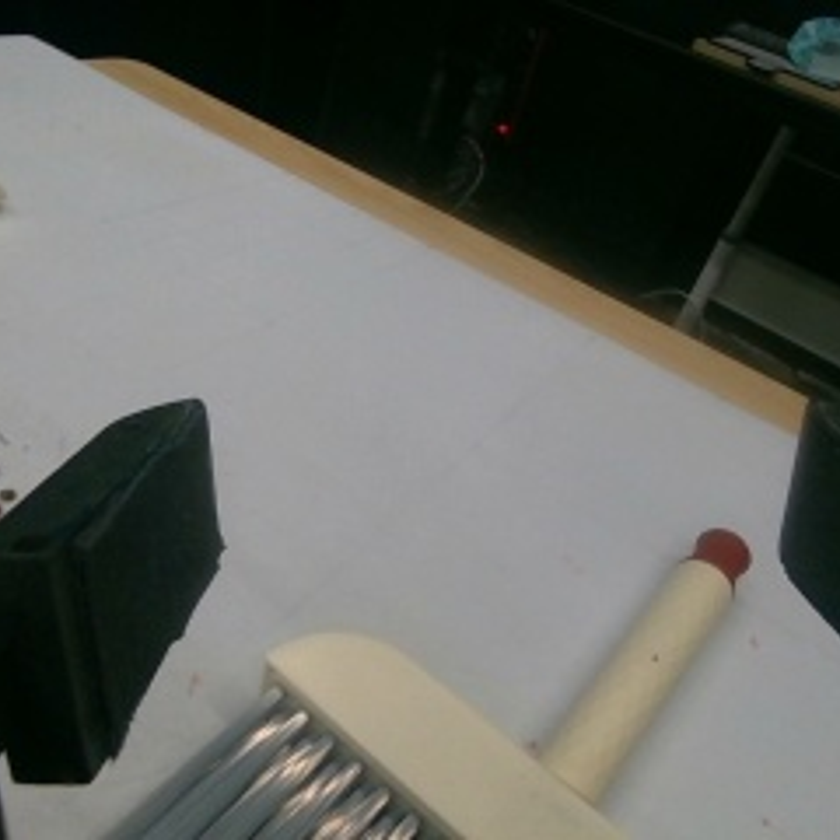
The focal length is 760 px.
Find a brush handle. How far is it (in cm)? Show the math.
Pixel: (614, 712)
Edges: (624, 643), (676, 678)
Size in pixels = √((676 - 624)² + (678 - 643)²) = 63 px
True size ≈ 1.9 cm
Distance from the camera = focal length × true size / size in pixels = 760 × 1.9 / 63 = 22.9 cm
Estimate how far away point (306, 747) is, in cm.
19.5
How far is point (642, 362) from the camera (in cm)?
43.8
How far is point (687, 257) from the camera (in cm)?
171.7
